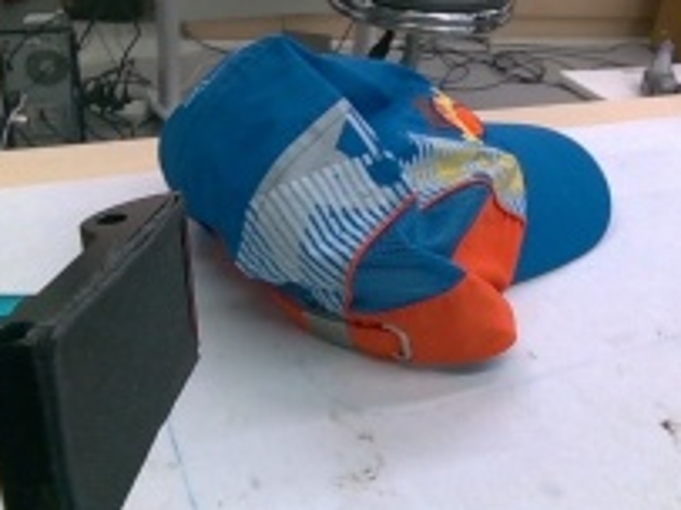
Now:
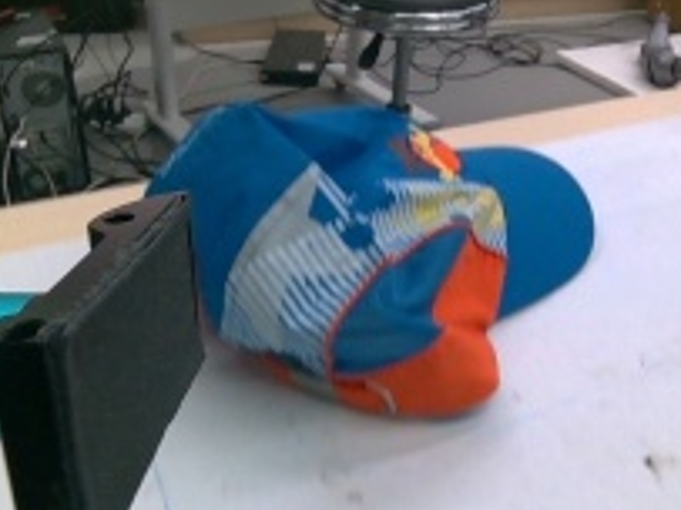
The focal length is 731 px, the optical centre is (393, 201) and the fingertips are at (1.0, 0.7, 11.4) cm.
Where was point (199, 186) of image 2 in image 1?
[225, 112]
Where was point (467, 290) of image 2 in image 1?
[486, 248]
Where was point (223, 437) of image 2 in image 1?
[230, 372]
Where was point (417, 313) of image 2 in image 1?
[441, 254]
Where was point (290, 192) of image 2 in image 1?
[318, 123]
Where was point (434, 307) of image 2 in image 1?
[455, 255]
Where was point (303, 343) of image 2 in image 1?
[323, 273]
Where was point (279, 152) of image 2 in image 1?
[310, 84]
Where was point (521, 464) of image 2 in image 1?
[537, 418]
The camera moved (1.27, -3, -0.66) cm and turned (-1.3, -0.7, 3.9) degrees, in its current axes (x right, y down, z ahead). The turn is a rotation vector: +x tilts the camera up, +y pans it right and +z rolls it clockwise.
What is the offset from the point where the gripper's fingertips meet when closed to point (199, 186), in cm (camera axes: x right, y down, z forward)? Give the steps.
Match in image 1: (225, 112)
Lens distortion: small
Corrected for the turn = (225, 112) rotated by (1.3, 0.7, -3.9) degrees = (228, 107)
Disparity in y = 107 − 186 = -79 px
Pixels from centre = 107 − 201 = -94 px
Depth = (focal length × move down − pixels from centre × move ahead) ÷ disparity = (731 × (-3) − (-94) × (-0.66)) ÷ (-79) = (-2193 − 62.04) ÷ (-79) = -2255.04 ÷ (-79) = 28.5 cm
Right of the camera = (x − centre x) × depth ÷ focal length = (199 − 393) × 28.5 ÷ 731 = -7.6 cm
Down from the camera = (y − centre y) × depth ÷ focal length = (186 − 201) × 28.5 ÷ 731 = -0.6 cm
From the fingertips = (right, down, depth) − fingertips = (-7.6, -0.6, 28.5) − (1.0, 0.7, 11.4) = (-8.6, -1.3, 17.1) cm
Between the fingers? no
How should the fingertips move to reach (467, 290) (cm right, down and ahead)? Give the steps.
Match in image 1: (486, 248)
Lens distortion: small
Corrected for the turn = (486, 248) rotated by (1.3, 0.7, -3.9) degrees = (497, 225)
Disparity in y = 225 − 290 = -65 px
Pixels from centre = 225 − 201 = 24 px
Depth = (focal length × move down − pixels from centre × move ahead) ÷ disparity = (731 × (-3) − 24 × (-0.66)) ÷ (-65) = (-2193 − (-15.84)) ÷ (-65) = -2177.16 ÷ (-65) = 33.5 cm
Right of the camera = (x − centre x) × depth ÷ focal length = (467 − 393) × 33.5 ÷ 731 = 3.4 cm
Down from the camera = (y − centre y) × depth ÷ focal length = (290 − 201) × 33.5 ÷ 731 = 4.1 cm
From the fingertips = (right, down, depth) − fingertips = (3.4, 4.1, 33.5) − (1.0, 0.7, 11.4) = (2.4, 3.4, 22.1) cm
Between the fingers? no
